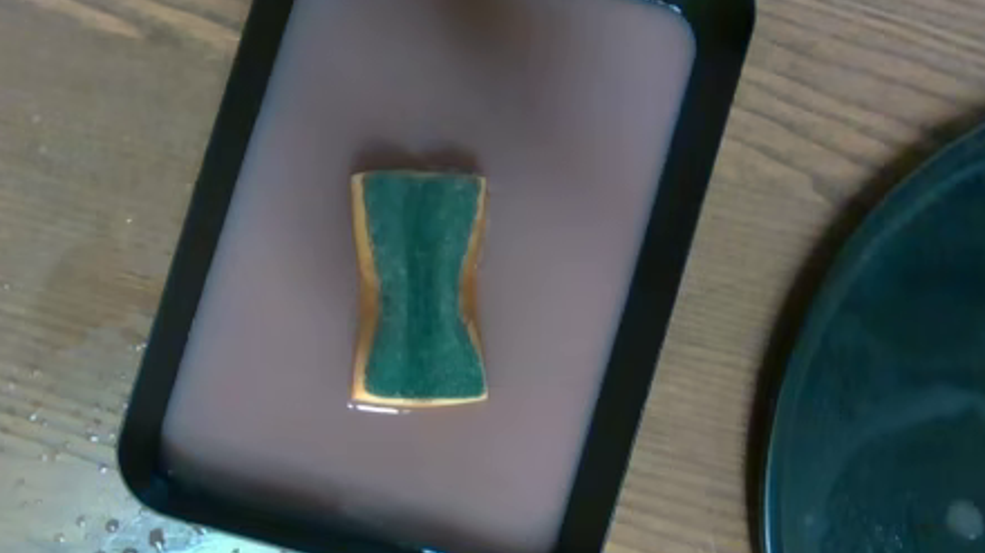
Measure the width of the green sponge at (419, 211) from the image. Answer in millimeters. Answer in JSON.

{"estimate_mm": 44}

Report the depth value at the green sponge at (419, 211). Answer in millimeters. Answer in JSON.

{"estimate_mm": 284}

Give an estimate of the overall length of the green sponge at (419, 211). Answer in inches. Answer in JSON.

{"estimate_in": 3.6}

